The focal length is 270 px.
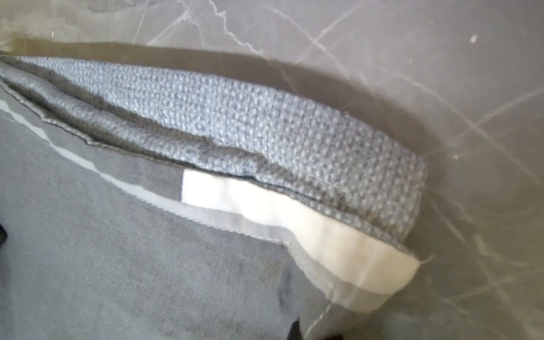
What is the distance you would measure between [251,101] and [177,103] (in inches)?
1.33

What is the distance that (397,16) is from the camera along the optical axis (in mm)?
84

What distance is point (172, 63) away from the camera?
5.17 inches

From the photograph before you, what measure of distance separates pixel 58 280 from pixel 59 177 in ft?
0.17

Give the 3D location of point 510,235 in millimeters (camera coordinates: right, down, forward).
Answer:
(70, 18, 69)

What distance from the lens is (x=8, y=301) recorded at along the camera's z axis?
187 mm

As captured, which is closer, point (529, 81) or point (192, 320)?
point (529, 81)

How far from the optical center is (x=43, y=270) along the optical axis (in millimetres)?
162

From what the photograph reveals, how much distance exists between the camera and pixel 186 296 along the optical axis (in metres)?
0.11

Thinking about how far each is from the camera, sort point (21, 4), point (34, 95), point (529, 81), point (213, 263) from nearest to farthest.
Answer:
point (529, 81), point (213, 263), point (34, 95), point (21, 4)

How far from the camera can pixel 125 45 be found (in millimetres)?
148

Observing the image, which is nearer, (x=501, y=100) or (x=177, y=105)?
(x=501, y=100)

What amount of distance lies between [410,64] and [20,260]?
0.23 meters

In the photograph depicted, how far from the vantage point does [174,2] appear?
0.13m

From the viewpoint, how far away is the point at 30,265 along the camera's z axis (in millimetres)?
171

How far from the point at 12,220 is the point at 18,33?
0.374 feet

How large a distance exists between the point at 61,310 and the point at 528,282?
20.6 centimetres

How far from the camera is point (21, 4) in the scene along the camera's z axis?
7.93 inches

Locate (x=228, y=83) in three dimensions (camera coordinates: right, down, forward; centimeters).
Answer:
(-1.5, -3.0, 10.4)

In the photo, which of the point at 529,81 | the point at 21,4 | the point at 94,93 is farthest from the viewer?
the point at 21,4

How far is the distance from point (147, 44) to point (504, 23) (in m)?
0.14

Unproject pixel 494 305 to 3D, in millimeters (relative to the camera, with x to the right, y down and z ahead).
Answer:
(68, 38, 71)
